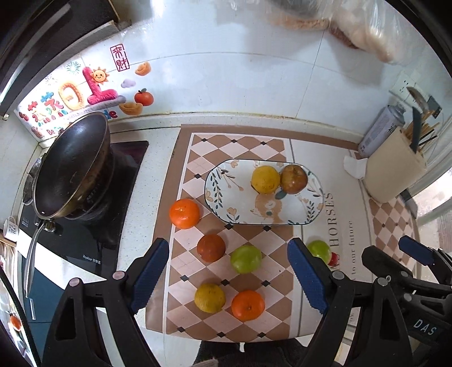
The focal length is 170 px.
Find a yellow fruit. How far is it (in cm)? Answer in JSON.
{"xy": [209, 296], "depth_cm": 26.5}
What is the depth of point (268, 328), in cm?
26.9
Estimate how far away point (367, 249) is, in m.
0.101
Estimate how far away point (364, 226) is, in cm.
35.9
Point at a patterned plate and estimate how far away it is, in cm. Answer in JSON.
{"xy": [229, 195], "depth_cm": 39.1}
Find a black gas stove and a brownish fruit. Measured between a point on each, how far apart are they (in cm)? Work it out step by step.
Black gas stove: pixel (88, 241), depth ≈ 33.4 cm
Brownish fruit: pixel (294, 179), depth ≈ 35.0 cm
Gap in the image plane ≈ 53.4 cm
Depth gap = 35.0 - 33.4 = 1.6 cm
Distance = √(gap in the image plane² + depth gap²) = √(53.4² + 1.6²) = 53.4 cm
